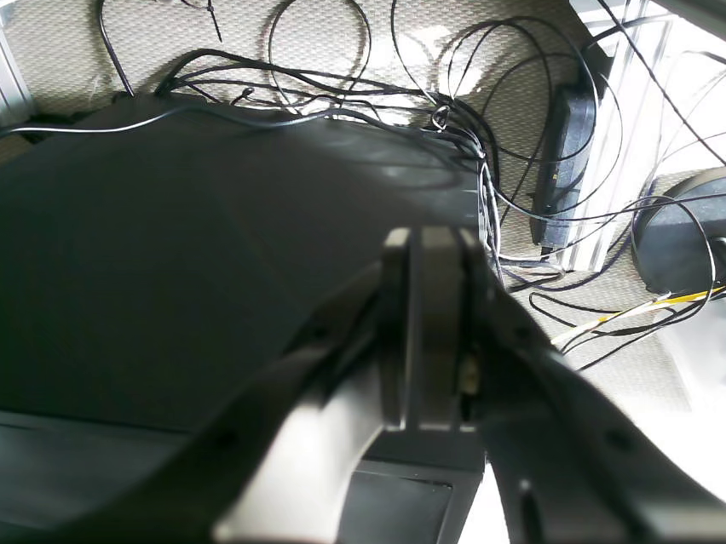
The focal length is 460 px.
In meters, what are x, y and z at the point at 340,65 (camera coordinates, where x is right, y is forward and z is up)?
(-0.026, 0.619, 0.268)

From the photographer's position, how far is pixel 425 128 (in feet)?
2.090

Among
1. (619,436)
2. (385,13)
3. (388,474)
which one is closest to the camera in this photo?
(619,436)

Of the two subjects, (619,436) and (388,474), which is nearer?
(619,436)

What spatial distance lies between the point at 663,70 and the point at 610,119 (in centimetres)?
8.1

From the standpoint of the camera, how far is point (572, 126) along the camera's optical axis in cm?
56.4

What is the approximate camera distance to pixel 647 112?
556 millimetres

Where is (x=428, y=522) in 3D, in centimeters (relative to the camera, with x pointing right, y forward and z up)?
(3.8, 26.3, -14.7)

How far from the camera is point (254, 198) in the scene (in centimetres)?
44.8

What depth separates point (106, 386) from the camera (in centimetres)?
28.0

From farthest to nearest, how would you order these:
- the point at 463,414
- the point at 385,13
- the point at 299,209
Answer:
1. the point at 385,13
2. the point at 299,209
3. the point at 463,414

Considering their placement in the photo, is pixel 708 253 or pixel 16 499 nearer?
pixel 16 499

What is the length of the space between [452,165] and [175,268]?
1.097 feet

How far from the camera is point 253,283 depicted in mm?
351

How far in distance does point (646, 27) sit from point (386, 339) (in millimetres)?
595

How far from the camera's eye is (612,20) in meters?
0.499

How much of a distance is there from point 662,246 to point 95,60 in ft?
2.797

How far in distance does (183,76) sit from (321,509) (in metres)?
0.689

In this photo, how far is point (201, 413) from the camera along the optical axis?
0.874 feet

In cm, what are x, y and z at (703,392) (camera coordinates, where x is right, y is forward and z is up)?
(57.5, 70.3, -20.5)

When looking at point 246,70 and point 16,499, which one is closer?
point 16,499

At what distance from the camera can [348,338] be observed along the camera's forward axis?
91mm

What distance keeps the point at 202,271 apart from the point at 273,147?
0.771 feet
